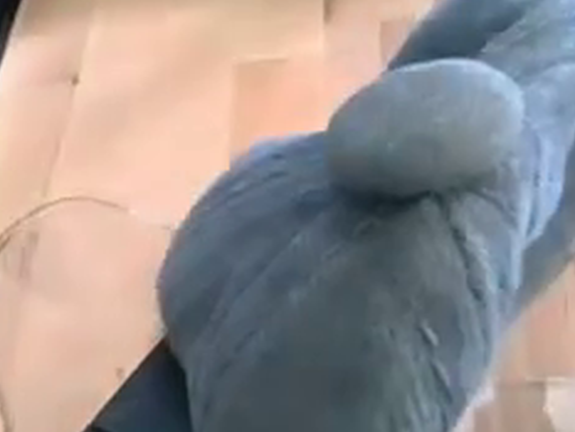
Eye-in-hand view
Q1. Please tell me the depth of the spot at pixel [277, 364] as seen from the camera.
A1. The estimated depth of the spot at pixel [277, 364] from the camera is 7.4 cm.

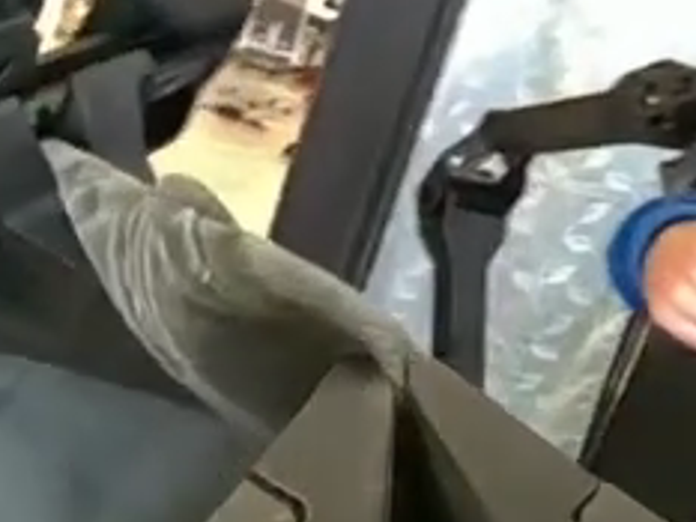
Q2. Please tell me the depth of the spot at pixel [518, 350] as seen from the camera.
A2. The estimated depth of the spot at pixel [518, 350] from the camera is 260.0 cm.

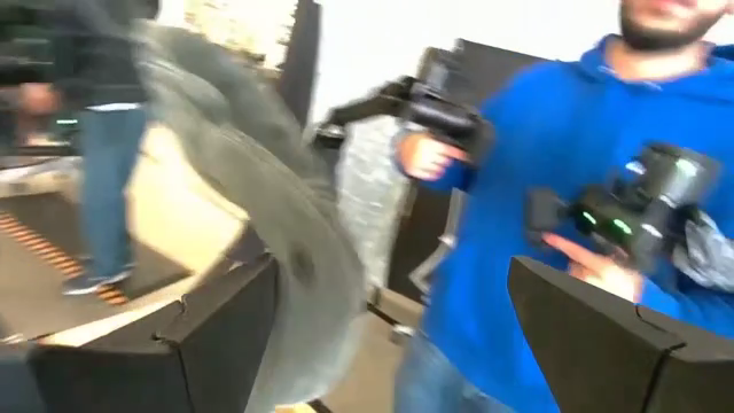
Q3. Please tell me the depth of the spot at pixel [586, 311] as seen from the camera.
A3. The estimated depth of the spot at pixel [586, 311] from the camera is 7.6 cm.

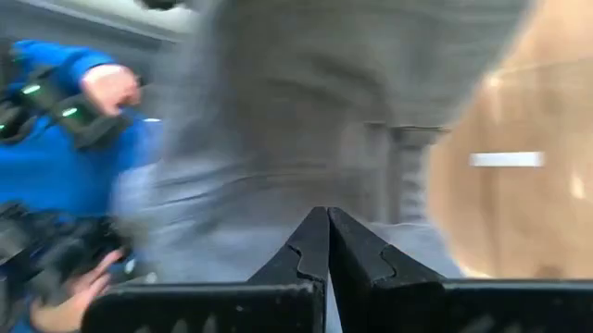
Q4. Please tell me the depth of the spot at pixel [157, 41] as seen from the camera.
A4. The estimated depth of the spot at pixel [157, 41] from the camera is 193.8 cm.

